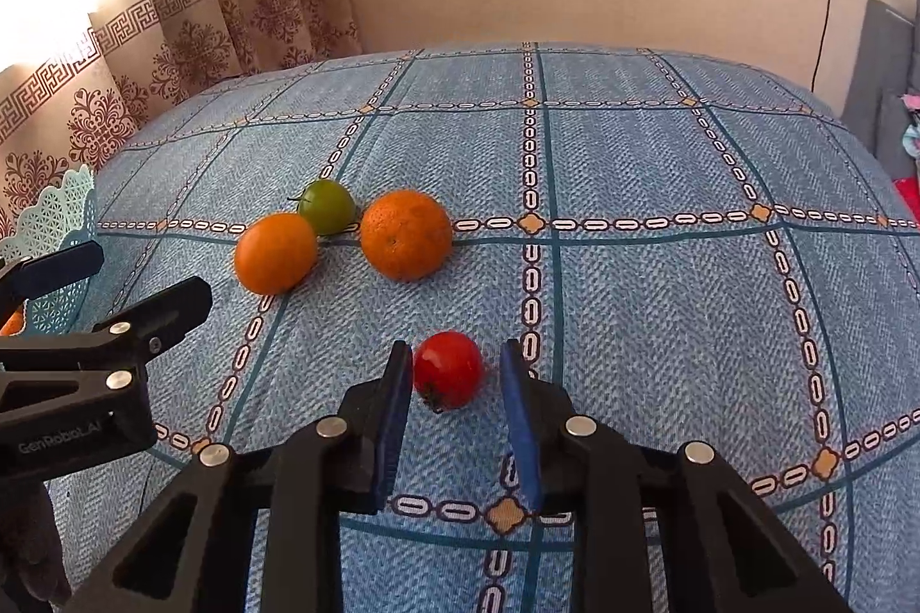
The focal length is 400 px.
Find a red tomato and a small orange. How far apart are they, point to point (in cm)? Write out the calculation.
Red tomato: pixel (447, 361), depth ≈ 11.1 cm
Small orange: pixel (404, 231), depth ≈ 15.8 cm
Offset in the image plane ≈ 4.4 cm
Depth offset = 15.8 - 11.1 = 4.7 cm
Distance = sqrt(offset in the image plane^2 + depth offset^2) = sqrt(4.4^2 + 4.7^2) = 6.4 cm
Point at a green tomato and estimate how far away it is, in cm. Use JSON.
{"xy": [326, 206], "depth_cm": 19.0}
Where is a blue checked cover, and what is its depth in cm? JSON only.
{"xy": [689, 246], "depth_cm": 16.3}
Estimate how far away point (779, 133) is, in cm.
20.5
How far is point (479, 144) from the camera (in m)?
0.239
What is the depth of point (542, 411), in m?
0.086
